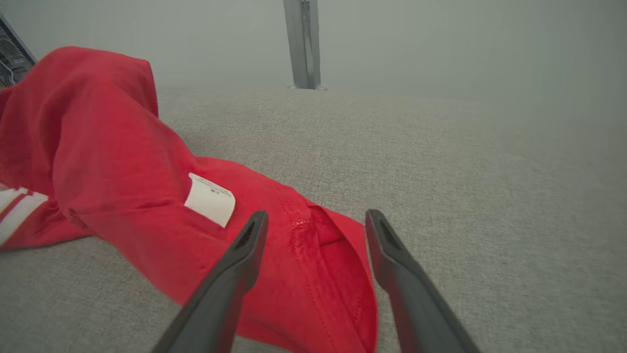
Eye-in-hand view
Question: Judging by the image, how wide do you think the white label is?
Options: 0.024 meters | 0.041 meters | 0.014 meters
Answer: 0.024 meters

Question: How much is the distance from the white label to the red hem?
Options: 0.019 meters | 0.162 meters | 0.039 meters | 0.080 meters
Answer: 0.080 meters

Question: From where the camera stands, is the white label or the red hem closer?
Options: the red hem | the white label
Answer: the white label

